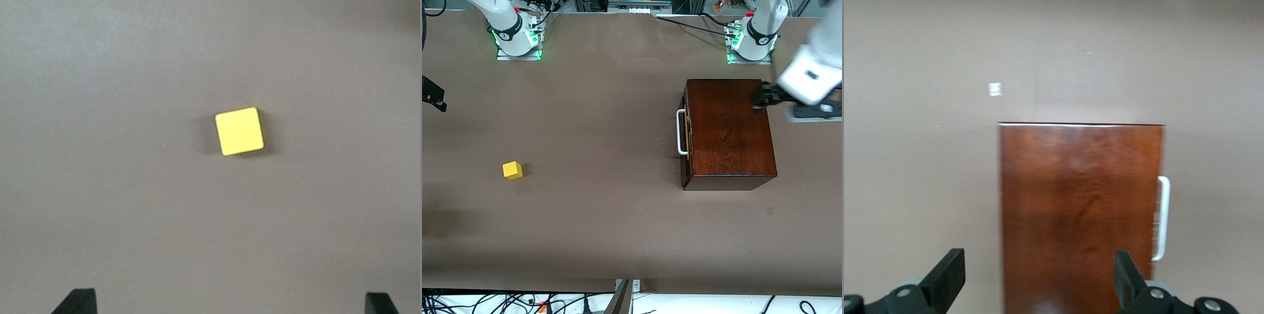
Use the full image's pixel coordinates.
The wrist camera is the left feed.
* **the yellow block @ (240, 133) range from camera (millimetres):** 544
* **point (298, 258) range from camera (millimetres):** 600
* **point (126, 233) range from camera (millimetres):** 630
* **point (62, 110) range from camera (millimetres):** 621
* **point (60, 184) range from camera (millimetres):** 634
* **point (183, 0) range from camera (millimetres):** 580
